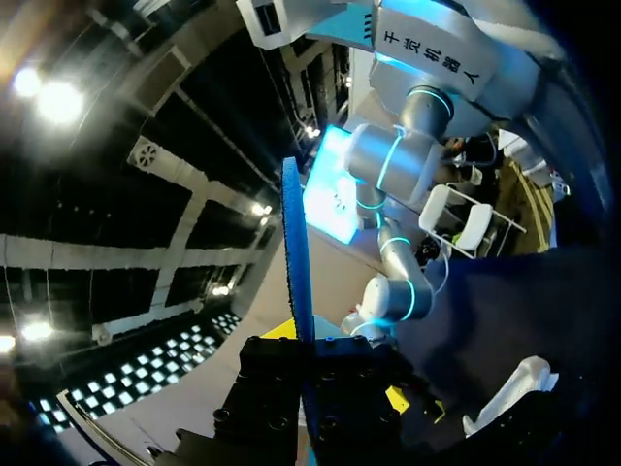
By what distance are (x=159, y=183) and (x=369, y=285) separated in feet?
14.712

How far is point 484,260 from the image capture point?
1.656ft

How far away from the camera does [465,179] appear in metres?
1.519

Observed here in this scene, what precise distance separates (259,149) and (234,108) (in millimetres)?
1493

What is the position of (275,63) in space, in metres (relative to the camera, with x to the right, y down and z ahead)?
(-0.866, -4.451, 3.790)

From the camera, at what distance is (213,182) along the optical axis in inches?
179.29

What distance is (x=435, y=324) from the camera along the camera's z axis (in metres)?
0.616

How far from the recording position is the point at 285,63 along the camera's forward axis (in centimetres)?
400.3

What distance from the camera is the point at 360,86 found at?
2646 mm

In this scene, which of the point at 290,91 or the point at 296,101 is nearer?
the point at 290,91

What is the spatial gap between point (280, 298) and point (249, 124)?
431.4 centimetres

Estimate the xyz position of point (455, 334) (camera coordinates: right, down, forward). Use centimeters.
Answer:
(46.0, 30.4, 46.9)

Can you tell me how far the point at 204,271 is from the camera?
5.471m

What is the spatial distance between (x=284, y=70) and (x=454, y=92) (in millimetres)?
5745

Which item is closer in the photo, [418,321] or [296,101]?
[418,321]

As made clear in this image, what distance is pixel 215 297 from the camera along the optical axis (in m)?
6.439

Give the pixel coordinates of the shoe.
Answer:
[509,388]

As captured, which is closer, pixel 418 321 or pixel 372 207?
pixel 372 207

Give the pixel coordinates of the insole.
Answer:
(296, 244)
